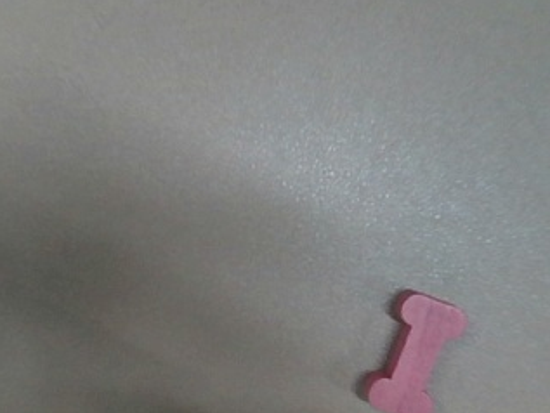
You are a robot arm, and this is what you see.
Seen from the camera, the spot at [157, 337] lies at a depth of 0.175 m.
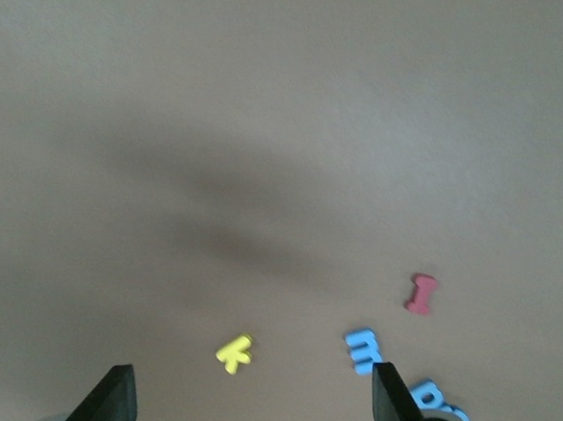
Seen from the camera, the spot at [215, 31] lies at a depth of 0.314 m.
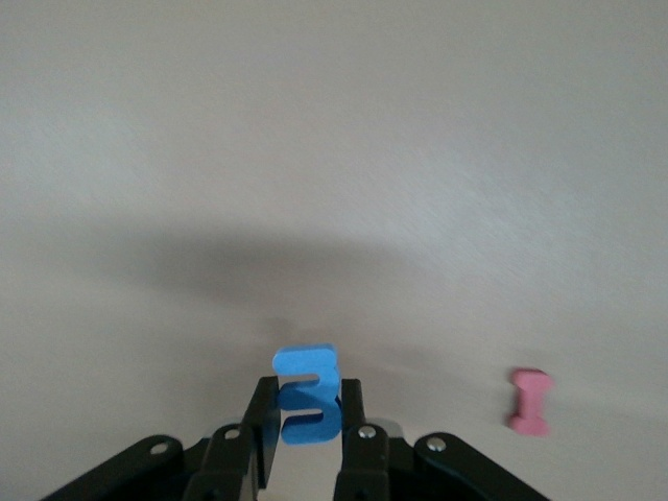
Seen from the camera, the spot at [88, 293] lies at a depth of 0.212 m.
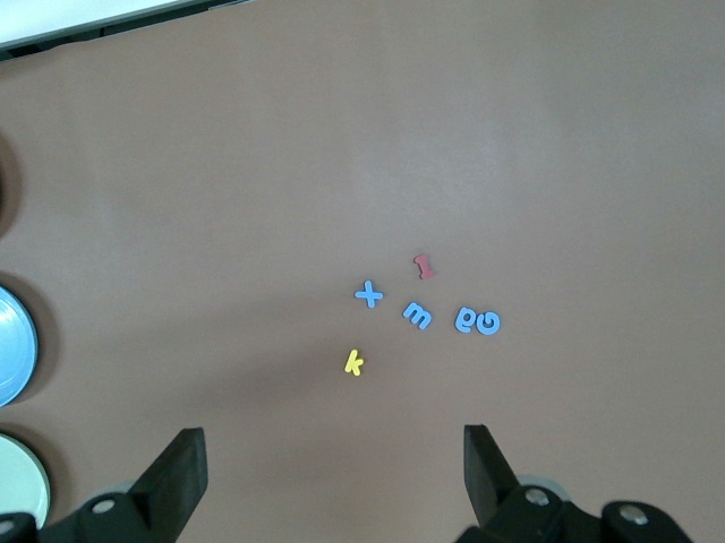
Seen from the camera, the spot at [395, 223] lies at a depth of 0.592 m.
